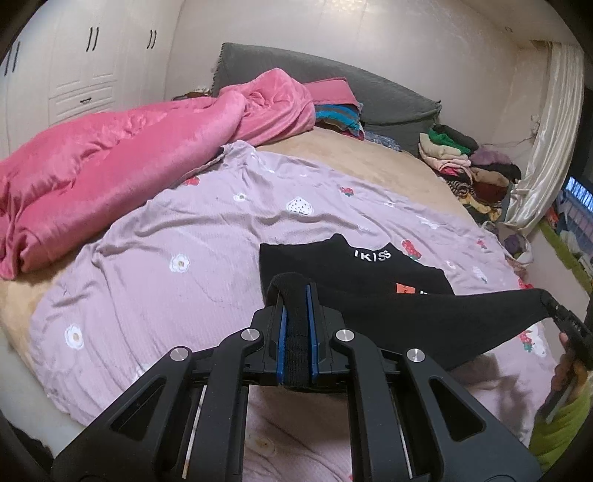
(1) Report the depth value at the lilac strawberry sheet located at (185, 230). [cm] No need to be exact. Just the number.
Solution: 37
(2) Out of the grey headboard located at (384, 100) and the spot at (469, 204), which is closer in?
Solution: spot at (469, 204)
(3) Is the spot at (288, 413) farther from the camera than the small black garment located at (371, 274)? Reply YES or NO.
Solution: NO
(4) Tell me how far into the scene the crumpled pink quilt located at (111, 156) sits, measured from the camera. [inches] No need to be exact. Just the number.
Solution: 15
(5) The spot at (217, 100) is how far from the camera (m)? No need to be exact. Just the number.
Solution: 0.73
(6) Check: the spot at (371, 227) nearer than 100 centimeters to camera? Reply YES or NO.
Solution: YES
